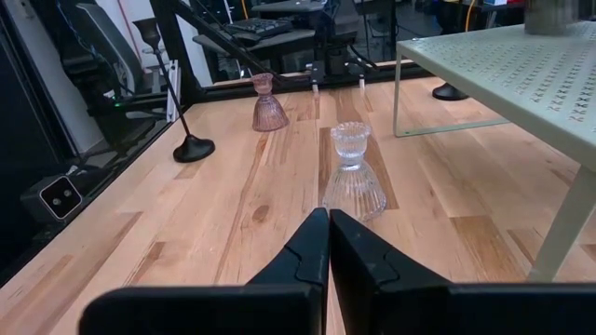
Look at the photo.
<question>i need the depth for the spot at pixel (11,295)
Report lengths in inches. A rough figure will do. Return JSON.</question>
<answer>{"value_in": 12}</answer>
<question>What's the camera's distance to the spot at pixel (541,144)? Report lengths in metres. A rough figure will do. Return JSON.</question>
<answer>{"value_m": 0.40}</answer>
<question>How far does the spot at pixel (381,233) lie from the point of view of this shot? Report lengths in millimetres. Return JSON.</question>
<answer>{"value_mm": 304}</answer>
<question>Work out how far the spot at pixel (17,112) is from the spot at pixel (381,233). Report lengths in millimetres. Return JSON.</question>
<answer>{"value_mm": 537}</answer>
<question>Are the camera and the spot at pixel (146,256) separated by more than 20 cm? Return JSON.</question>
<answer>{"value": true}</answer>
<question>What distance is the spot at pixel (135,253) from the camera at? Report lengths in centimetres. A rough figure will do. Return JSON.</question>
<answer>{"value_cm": 32}</answer>
